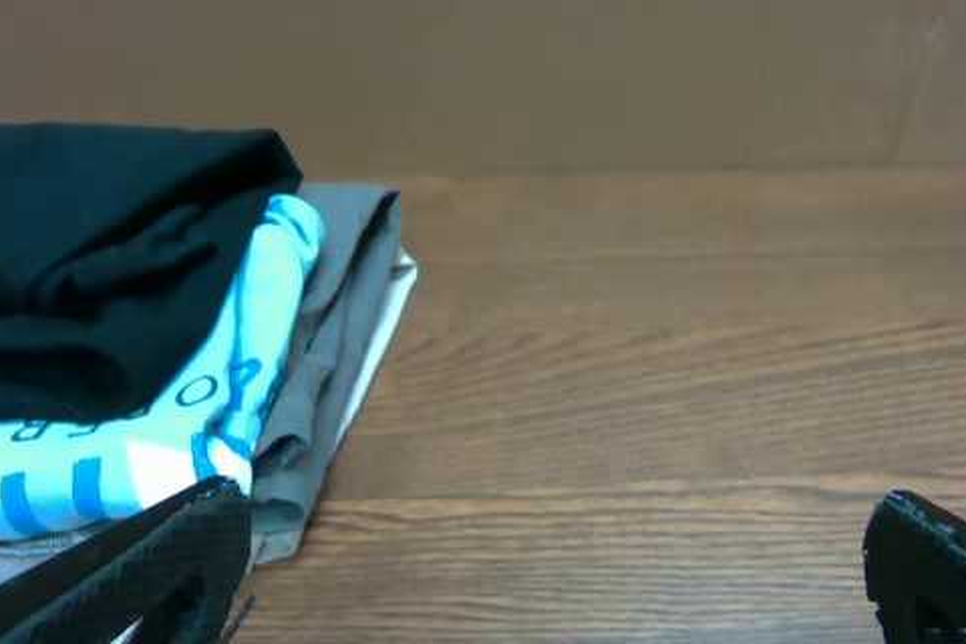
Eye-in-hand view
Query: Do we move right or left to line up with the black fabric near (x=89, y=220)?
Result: Left.
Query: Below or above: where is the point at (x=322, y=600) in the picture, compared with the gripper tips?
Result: Below.
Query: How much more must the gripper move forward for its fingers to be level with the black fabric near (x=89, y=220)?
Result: Around 183 mm.
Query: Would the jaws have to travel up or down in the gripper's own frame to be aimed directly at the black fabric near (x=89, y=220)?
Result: Down.
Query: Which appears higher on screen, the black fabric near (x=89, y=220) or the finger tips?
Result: The black fabric near (x=89, y=220).
